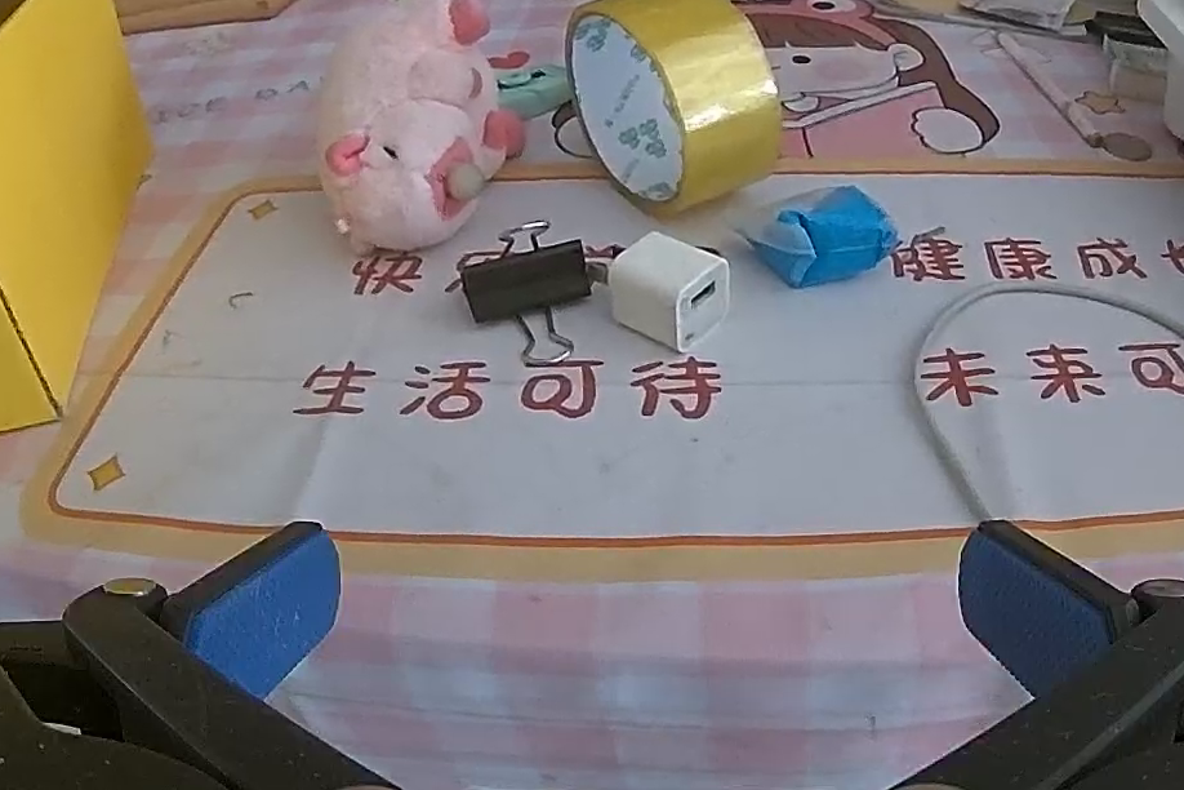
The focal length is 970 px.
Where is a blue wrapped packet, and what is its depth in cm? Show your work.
Position in the image: (829, 236)
Edges: (757, 260), (890, 216)
Span in the image = √((890 - 757)² + (260 - 216)²) = 140 px
True span ≈ 4.9 cm
Distance from the camera = focal length · true span / span in the image = 970 · 4.9 / 140 = 34.0 cm
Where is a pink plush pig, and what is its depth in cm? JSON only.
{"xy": [410, 133], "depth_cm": 33.4}
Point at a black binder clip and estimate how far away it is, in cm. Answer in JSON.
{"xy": [533, 282], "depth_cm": 32.0}
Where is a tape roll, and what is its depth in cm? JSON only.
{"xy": [675, 94], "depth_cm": 32.0}
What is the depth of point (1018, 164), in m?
0.394
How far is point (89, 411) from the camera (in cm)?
29.4
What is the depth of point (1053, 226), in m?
0.355
